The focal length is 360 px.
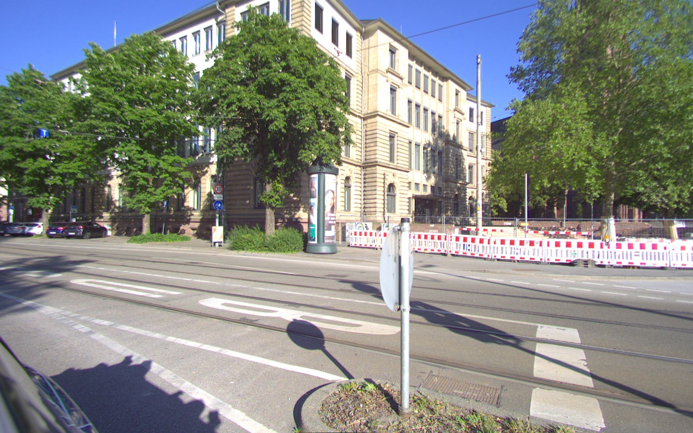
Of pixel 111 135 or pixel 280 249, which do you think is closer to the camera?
pixel 280 249

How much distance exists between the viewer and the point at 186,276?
10266mm

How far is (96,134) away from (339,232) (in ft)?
52.8

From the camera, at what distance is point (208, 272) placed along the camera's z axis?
11026 mm

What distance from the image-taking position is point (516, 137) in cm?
2702

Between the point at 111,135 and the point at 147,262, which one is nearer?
the point at 147,262

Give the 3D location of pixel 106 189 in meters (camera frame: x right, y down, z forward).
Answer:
(-25.92, -2.70, 39.73)

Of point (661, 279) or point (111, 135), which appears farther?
point (111, 135)

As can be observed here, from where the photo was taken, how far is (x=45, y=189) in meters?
34.1

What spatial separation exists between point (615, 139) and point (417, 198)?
18264 mm

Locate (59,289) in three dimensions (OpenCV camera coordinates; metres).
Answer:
(-6.34, 1.63, 8.11)

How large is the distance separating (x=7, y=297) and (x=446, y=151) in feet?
140

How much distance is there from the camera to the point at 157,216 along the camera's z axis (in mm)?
34572

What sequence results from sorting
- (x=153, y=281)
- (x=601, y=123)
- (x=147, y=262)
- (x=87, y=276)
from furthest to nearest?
1. (x=601, y=123)
2. (x=147, y=262)
3. (x=87, y=276)
4. (x=153, y=281)

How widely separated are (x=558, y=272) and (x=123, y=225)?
38900 millimetres

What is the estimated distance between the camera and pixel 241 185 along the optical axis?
28.6m

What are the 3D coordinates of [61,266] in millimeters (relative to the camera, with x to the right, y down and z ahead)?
(-9732, 1715, 12511)

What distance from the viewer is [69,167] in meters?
32.2

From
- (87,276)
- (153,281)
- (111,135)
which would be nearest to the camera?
(153,281)

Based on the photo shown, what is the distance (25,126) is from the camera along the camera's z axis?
30893 mm

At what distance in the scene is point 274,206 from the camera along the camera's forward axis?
64.1 feet

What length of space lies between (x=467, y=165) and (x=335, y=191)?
3759 cm

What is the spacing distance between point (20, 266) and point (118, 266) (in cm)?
327
